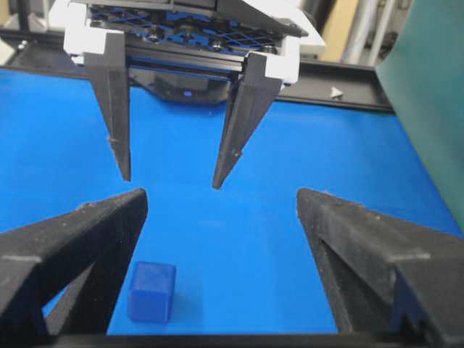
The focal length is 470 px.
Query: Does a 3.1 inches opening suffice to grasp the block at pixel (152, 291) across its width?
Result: Yep.
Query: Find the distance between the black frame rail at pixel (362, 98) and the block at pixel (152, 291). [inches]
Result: 23.7 inches.
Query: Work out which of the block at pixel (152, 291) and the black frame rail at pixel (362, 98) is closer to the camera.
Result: The block.
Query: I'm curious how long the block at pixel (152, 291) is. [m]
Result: 0.055 metres.
